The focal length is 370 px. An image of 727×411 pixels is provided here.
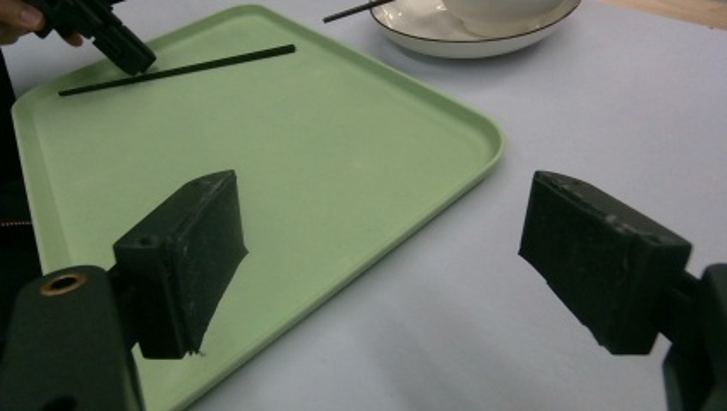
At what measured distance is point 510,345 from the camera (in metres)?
0.160

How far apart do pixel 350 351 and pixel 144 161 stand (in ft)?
0.714

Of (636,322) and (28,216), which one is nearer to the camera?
(636,322)

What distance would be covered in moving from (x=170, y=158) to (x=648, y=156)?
31.8 cm

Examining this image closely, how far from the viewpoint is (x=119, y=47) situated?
0.337 m

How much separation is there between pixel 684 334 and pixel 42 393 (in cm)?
10.1

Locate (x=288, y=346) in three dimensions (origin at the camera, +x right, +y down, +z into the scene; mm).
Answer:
(-34, 66, 174)

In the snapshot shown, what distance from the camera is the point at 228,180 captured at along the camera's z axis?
9.3 centimetres

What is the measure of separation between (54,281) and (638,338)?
4.44 inches

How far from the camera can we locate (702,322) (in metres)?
0.063

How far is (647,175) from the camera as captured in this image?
0.206m

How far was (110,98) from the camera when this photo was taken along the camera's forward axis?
1.141 feet

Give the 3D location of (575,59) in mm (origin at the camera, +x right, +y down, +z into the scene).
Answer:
(169, -117, 292)

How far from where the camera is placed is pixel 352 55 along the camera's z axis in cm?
32.7

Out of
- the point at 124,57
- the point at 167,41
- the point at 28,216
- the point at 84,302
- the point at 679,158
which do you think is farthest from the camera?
the point at 167,41

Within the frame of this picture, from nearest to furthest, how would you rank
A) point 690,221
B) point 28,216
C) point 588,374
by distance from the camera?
point 588,374 → point 690,221 → point 28,216

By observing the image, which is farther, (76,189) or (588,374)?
(76,189)

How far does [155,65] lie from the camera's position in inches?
14.96

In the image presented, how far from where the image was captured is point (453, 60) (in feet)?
1.037

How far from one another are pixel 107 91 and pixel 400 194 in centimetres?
31.8

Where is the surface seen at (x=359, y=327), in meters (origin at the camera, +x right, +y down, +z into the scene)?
(-0.001, 0.057, 0.176)

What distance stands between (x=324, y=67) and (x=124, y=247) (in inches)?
11.62

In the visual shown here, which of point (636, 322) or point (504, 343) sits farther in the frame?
point (504, 343)
